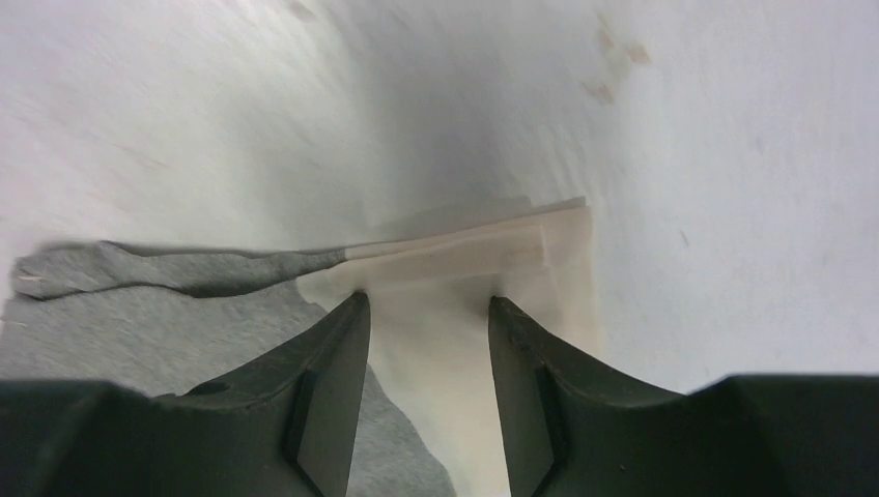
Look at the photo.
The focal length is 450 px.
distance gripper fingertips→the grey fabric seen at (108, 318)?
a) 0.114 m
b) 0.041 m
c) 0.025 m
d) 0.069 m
a

